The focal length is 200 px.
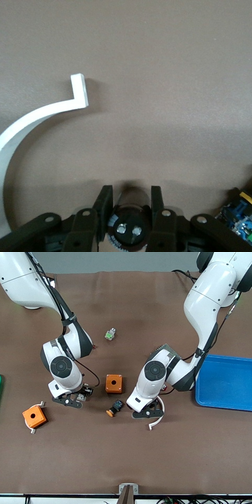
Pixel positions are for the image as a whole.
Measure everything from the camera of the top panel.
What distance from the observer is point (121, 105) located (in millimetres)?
173

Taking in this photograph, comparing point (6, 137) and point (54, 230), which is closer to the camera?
point (54, 230)

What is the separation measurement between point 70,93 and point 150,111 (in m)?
0.068

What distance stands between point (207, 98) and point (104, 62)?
93mm

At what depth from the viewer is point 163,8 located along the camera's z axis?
0.173 m

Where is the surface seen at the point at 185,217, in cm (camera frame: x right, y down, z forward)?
(5.3, 8.0, 17.3)

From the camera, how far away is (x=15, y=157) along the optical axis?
17.1 cm

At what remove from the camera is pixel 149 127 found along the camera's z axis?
17.3 centimetres

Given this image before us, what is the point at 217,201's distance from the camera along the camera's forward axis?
6.79 inches

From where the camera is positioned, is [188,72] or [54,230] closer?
[54,230]

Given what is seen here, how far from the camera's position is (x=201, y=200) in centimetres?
17.3

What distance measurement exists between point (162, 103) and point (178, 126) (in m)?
0.024

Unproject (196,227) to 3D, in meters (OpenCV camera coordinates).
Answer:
(0.037, 0.053, 0.102)

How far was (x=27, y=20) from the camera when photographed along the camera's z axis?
17.3cm

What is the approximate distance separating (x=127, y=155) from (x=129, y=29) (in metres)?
0.107

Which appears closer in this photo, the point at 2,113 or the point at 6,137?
the point at 6,137

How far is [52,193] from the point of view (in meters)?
0.173
